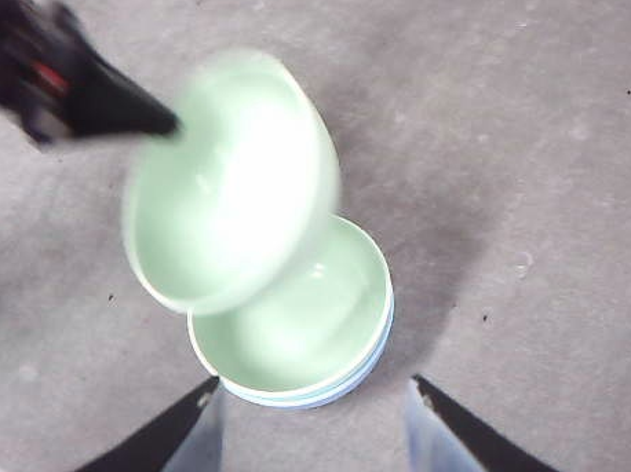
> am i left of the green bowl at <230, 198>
No
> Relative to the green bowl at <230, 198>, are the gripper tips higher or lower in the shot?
The gripper tips are lower in the shot.
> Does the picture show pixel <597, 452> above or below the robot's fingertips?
Pixel <597, 452> appears below the robot's fingertips in the picture.
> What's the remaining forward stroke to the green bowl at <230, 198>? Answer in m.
It's 0.259 meters.
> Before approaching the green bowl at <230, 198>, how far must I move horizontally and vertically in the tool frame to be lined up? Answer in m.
Move 0.053 meters left and 0.024 meters down.
